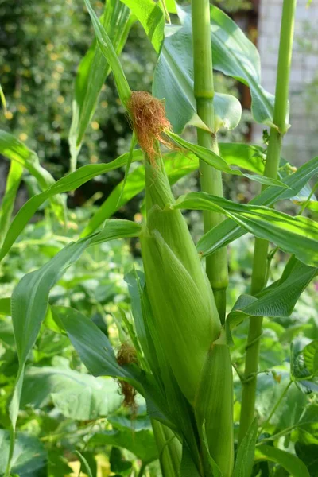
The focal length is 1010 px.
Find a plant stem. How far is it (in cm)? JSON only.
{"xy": [275, 407], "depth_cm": 103.8}
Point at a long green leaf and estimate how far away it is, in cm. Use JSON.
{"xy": [39, 300], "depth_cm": 84.9}
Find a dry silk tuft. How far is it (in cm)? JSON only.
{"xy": [149, 122], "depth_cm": 88.9}
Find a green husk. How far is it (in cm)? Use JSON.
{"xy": [176, 286], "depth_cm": 87.3}
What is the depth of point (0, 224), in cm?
119.1
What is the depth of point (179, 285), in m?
0.87
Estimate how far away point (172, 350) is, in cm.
89.2
